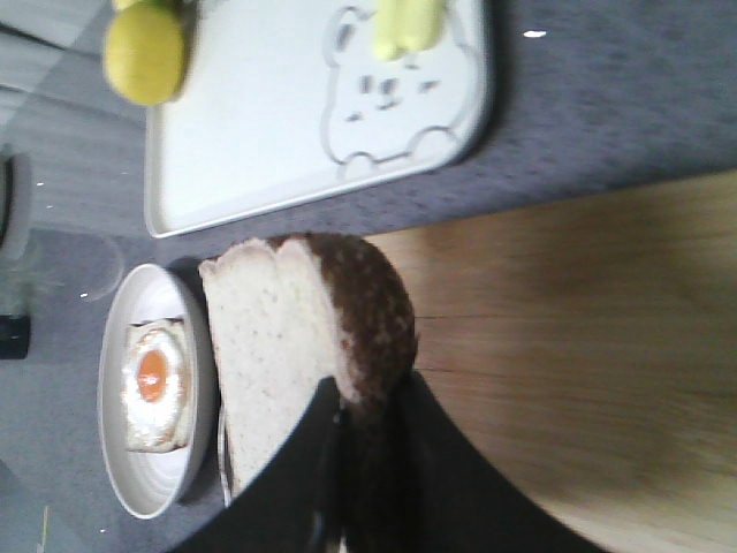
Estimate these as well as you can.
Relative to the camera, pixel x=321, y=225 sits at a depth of 338 mm.
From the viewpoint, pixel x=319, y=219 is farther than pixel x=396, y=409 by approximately 245 mm.
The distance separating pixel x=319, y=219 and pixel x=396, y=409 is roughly 252 mm.
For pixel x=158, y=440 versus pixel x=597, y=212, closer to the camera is pixel x=597, y=212.
